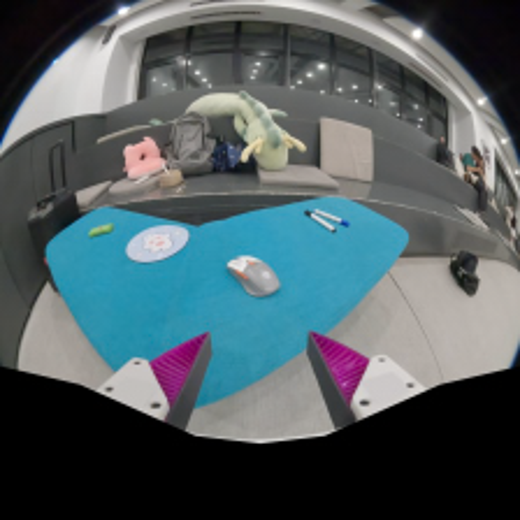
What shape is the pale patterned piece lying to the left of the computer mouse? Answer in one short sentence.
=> It is round.
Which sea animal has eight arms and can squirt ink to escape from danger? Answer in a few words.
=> An octopus
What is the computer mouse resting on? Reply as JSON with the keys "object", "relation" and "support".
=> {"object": "computer mouse", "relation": "on", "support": "blue tabletop"}
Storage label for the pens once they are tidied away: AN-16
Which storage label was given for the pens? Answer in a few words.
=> Label AN-16
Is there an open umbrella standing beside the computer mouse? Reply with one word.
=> No
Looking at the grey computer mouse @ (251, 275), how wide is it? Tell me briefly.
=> The grey computer mouse @ (251, 275): about 0.065m.
